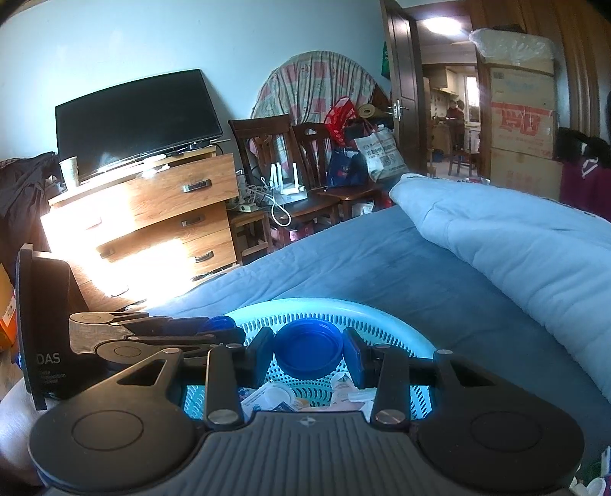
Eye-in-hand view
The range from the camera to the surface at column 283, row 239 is 156.8 cm.
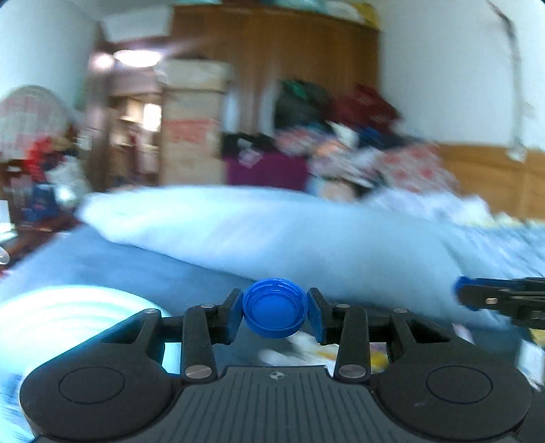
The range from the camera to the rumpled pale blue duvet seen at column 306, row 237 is 65.9 cm.
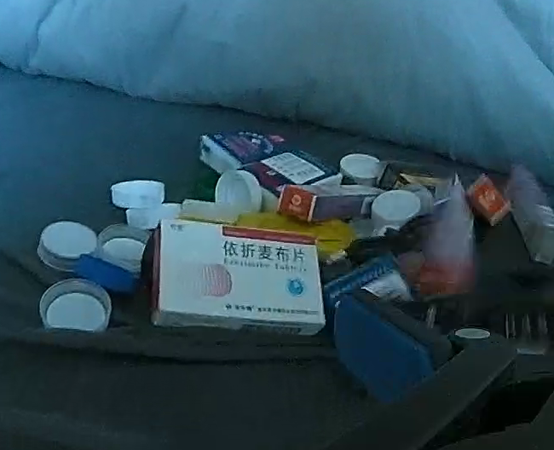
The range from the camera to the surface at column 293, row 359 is 36.5 cm.
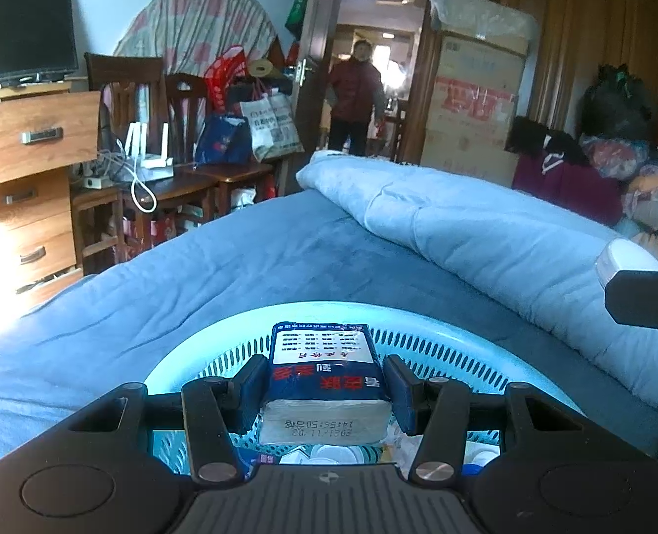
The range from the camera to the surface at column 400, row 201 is 84.1 cm.
